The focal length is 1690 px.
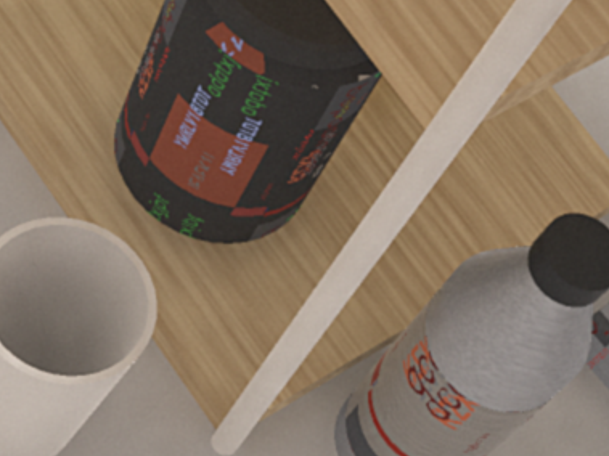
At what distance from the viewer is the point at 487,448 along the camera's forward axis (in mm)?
660

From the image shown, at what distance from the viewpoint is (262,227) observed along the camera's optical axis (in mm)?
721

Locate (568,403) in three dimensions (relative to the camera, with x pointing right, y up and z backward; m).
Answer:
(0.119, -0.079, -0.763)

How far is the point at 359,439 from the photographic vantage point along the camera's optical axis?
69.4 cm

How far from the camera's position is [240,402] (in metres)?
0.66

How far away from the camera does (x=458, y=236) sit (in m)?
0.77

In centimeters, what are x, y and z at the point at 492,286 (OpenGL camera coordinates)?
(6.6, -2.1, -60.0)

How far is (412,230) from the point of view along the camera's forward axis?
0.77 m

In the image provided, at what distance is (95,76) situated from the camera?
29.64 inches

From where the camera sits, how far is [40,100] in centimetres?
73.8

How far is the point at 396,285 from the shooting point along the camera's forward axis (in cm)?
74.9
